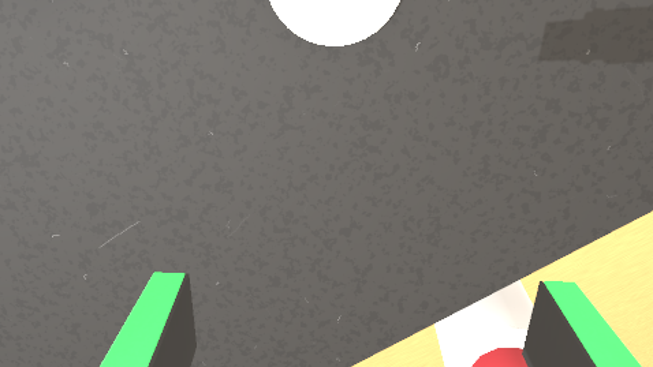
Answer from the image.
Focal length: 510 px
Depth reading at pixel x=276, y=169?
14.5 in
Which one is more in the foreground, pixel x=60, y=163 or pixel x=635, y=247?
Pixel x=60, y=163
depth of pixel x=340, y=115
13.7 in
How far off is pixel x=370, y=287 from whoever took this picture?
16.2 in
